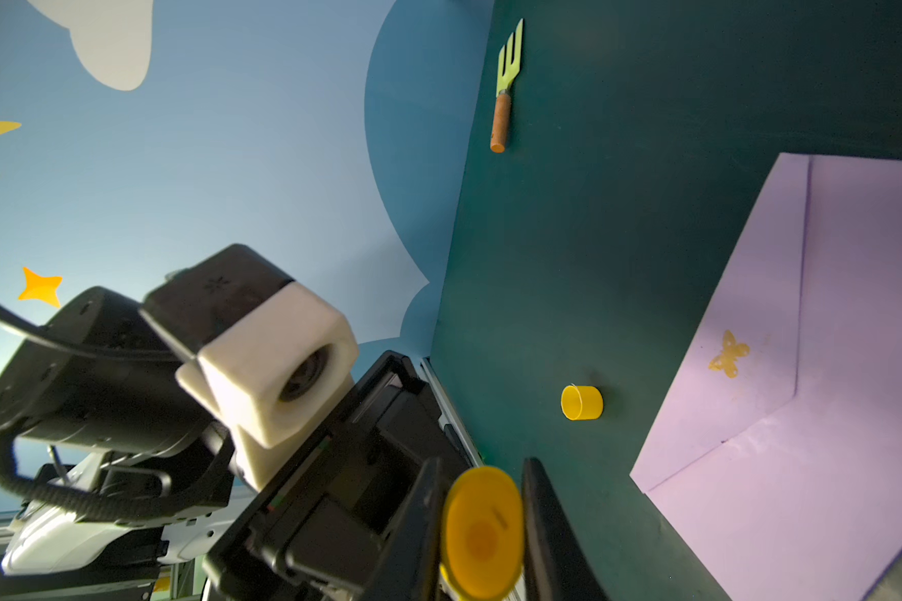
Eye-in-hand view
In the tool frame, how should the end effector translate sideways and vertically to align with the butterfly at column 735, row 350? Move the gripper 15.1 centimeters to the right and 3.5 centimeters down.
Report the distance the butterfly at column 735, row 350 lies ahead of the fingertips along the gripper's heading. 10.6 centimeters more.
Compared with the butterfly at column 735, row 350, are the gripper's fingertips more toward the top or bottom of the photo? The gripper's fingertips are nearer the bottom of the photo than the butterfly at column 735, row 350.
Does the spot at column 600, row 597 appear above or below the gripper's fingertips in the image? In the image, the spot at column 600, row 597 is below the gripper's fingertips.
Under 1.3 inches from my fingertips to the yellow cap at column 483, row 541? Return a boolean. true
